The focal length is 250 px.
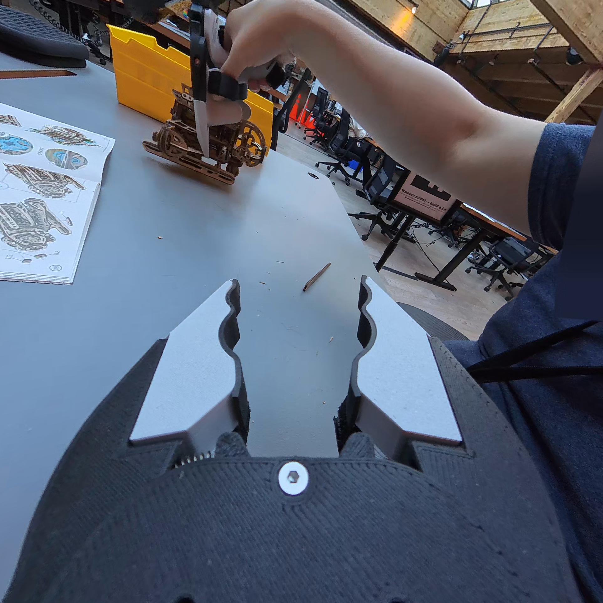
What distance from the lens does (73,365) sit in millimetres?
145

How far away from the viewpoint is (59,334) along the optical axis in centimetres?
15.3

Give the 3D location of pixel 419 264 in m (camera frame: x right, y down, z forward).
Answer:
(1.366, -0.437, 2.936)

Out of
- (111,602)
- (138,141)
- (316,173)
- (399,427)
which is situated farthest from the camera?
(316,173)

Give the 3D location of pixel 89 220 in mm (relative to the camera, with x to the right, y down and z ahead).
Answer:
(-191, -74, 229)

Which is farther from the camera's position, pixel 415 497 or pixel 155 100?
pixel 155 100

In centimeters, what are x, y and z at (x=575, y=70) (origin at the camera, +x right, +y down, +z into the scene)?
(453.9, -383.2, 419.2)

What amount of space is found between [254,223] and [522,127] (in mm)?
315

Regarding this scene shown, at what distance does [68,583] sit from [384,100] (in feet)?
1.256

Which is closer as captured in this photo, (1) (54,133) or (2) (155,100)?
(1) (54,133)

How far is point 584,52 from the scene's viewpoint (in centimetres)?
345.1

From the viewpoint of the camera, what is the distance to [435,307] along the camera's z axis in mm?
2250

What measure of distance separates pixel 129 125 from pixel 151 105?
0.093m

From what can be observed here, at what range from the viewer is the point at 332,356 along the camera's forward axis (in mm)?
240

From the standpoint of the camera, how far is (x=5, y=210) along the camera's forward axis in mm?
190

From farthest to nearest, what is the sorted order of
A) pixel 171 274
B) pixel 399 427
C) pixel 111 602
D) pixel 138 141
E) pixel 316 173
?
pixel 316 173, pixel 138 141, pixel 171 274, pixel 399 427, pixel 111 602

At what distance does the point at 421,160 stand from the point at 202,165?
299 mm

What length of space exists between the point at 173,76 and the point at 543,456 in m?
0.710

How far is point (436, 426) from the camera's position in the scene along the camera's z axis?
0.063 m

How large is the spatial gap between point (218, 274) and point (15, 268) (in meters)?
0.136

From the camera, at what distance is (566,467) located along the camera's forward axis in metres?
0.187

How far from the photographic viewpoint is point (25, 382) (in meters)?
0.131

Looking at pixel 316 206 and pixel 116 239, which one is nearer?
pixel 116 239
